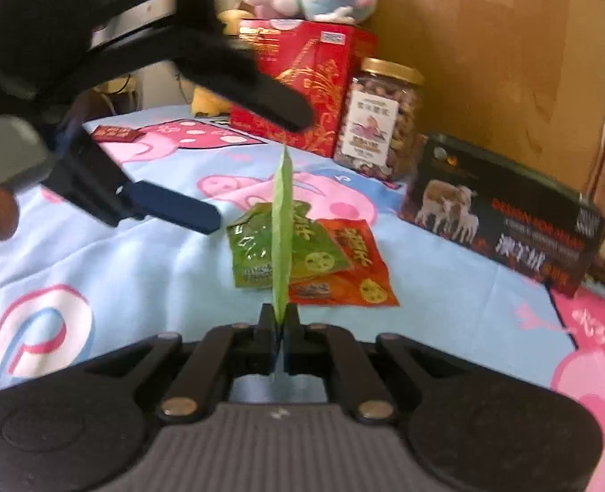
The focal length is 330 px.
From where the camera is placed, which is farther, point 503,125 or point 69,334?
point 503,125

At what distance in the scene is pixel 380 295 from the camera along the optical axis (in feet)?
0.638

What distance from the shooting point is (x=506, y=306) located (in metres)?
0.206

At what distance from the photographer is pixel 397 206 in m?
0.329

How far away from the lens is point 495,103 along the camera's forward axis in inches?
15.55

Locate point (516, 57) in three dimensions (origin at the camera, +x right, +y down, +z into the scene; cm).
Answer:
(31.3, -26.2, 34.4)

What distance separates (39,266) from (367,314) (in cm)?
20.8

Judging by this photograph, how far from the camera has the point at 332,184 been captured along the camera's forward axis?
347mm

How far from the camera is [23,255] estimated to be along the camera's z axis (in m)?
0.169

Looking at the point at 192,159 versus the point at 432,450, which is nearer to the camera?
the point at 432,450

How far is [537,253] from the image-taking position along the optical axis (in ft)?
0.777

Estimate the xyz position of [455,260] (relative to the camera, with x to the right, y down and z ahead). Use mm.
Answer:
(125, 13, 250)

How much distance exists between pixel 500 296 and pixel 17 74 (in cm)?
29.9

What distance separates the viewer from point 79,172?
121 mm

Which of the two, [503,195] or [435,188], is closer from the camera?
[503,195]

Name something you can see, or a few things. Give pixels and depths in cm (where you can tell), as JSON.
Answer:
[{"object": "red-orange packet", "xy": [348, 267], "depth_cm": 20.7}, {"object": "darker green packet", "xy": [254, 249], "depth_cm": 20.9}, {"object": "light green snack packet", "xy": [283, 231]}, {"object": "small red packet", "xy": [115, 133], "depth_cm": 40.2}]

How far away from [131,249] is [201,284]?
0.059 metres

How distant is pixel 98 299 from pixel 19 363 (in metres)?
0.060
